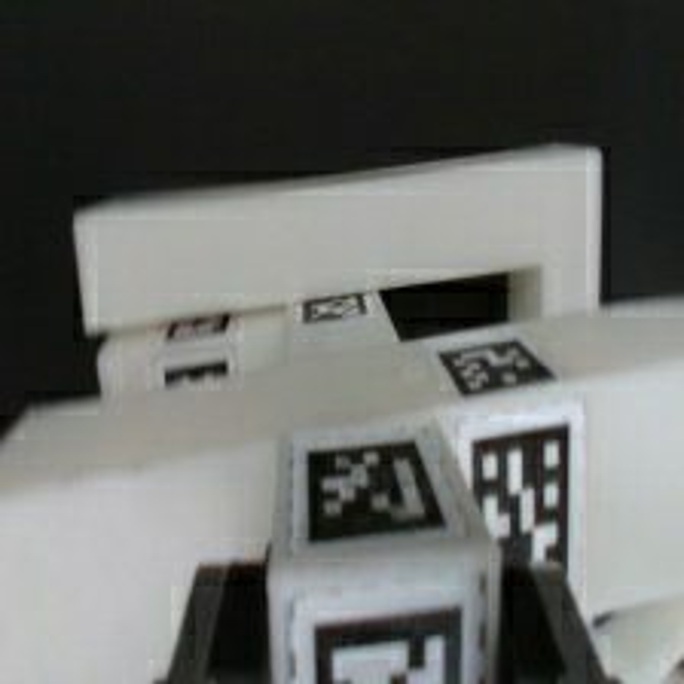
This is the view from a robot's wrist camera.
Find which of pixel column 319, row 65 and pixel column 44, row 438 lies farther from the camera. pixel column 319, row 65
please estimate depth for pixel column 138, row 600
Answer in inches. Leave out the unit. 3.9
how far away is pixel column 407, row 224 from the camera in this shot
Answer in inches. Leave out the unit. 6.2
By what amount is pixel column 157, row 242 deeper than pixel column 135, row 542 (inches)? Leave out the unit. 2.1
